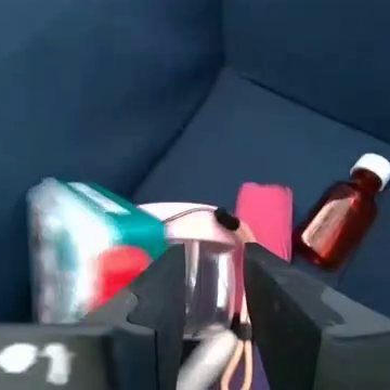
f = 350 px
Estimate the distance from the fingertips to the white cap @ <375, 167>. Round it.
Measured from the fingertips, the white cap @ <375, 167> is 23 centimetres away.
